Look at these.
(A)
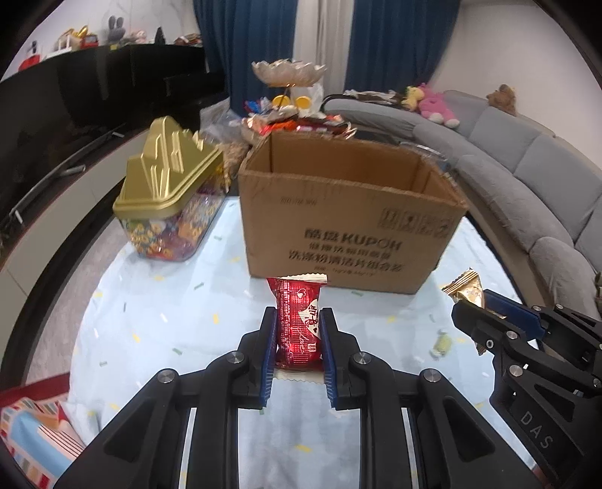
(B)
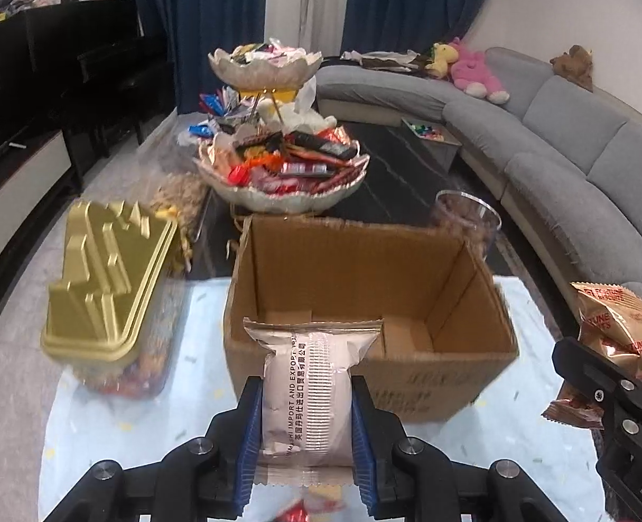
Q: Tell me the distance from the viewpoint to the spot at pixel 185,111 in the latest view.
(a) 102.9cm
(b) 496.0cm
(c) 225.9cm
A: c
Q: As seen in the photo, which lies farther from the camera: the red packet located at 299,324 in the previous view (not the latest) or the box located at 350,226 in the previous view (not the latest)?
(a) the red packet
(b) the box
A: b
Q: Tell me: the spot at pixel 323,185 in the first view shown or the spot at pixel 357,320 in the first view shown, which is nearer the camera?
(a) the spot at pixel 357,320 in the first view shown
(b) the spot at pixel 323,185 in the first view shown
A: b
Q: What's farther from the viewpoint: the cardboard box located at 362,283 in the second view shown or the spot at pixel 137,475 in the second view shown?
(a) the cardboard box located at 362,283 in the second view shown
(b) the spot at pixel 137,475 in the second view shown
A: a
